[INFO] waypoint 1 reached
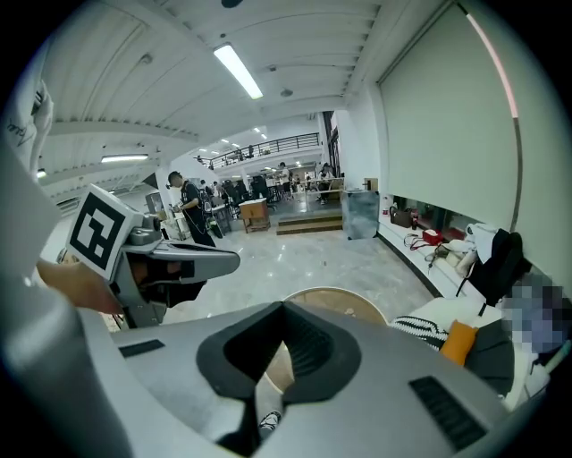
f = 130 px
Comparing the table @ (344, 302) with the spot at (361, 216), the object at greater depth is the spot at (361, 216).
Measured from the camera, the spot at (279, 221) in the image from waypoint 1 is 10.4 ft away.
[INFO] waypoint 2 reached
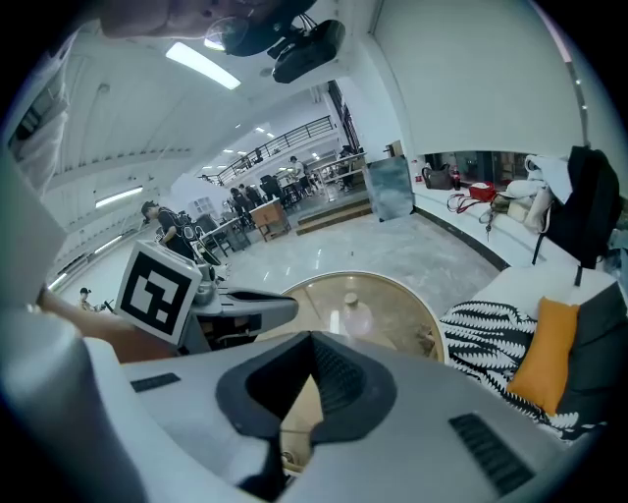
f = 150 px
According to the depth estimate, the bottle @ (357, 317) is 1.0 ft from the camera.
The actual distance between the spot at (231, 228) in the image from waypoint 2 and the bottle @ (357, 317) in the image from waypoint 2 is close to 12.1 ft.
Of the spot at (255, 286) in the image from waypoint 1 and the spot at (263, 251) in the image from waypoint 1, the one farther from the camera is the spot at (263, 251) in the image from waypoint 1.
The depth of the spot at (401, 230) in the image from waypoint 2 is 5.0 ft.
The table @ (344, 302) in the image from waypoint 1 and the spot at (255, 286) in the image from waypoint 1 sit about 3.6 ft from each other.
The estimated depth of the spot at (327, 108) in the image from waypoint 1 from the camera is 7.7 ft.
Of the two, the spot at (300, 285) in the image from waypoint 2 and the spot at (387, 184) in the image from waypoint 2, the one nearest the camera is the spot at (300, 285) in the image from waypoint 2.
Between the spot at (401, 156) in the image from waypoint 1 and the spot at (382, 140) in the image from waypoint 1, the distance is 1.5 ft.
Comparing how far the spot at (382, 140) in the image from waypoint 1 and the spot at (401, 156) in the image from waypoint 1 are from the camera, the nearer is the spot at (401, 156) in the image from waypoint 1.
